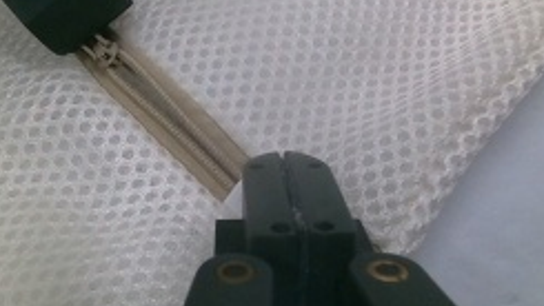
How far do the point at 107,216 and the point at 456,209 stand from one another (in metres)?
0.080

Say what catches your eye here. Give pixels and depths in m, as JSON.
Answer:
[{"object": "beige zipper tape", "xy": [169, 127], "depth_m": 0.107}]

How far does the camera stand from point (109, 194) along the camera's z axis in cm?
9.7

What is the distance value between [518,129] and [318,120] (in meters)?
0.055

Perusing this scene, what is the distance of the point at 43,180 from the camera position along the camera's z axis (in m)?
0.097

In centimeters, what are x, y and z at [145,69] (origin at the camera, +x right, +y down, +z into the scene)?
(-3.0, -2.0, 11.4)

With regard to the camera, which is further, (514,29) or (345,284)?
(514,29)

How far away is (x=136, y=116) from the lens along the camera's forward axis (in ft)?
0.352

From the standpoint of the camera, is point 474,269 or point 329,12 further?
point 329,12

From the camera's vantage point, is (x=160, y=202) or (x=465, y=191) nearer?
(x=160, y=202)

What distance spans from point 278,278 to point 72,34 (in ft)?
0.244

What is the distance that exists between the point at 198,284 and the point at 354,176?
46 millimetres

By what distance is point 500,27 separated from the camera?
0.396 feet

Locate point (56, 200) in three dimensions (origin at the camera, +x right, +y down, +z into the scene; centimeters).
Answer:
(-4.4, 1.0, 9.6)

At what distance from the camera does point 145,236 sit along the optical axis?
0.303ft

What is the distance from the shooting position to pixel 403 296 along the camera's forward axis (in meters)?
0.062

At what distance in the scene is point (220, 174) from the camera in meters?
0.101

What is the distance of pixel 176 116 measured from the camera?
4.25 inches
